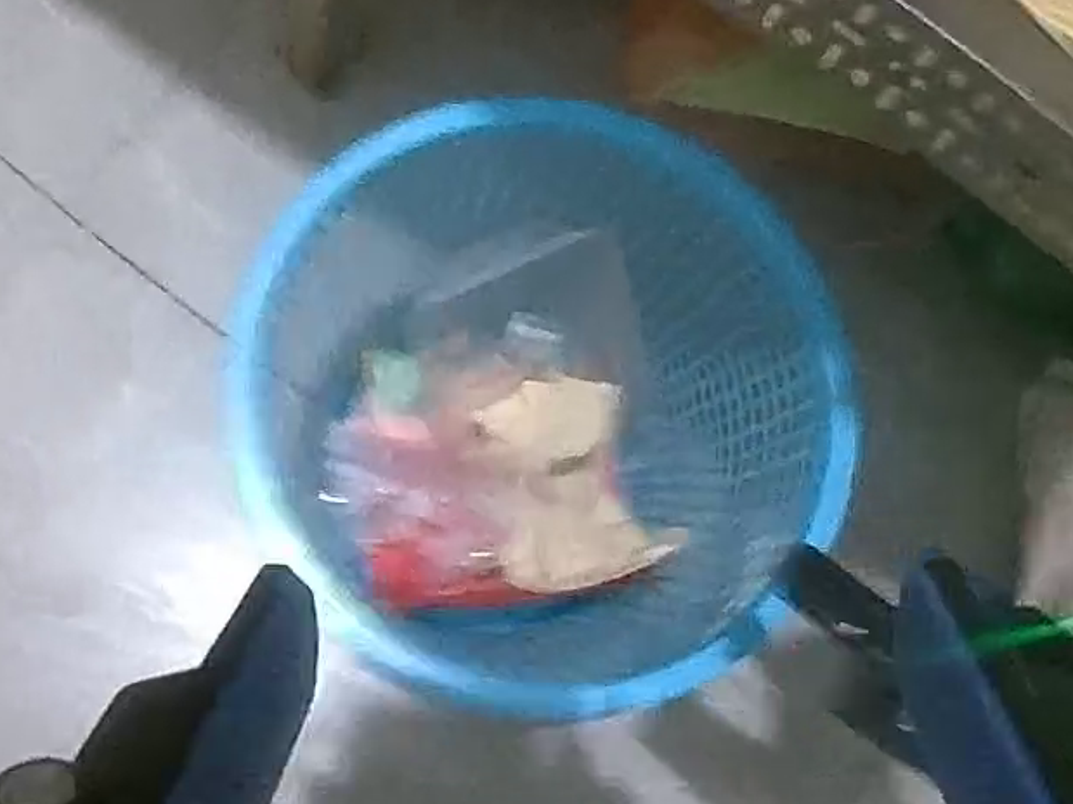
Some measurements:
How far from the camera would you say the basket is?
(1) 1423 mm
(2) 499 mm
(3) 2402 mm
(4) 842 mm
(2) 499 mm
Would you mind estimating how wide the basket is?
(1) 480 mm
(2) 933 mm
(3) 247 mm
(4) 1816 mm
(3) 247 mm
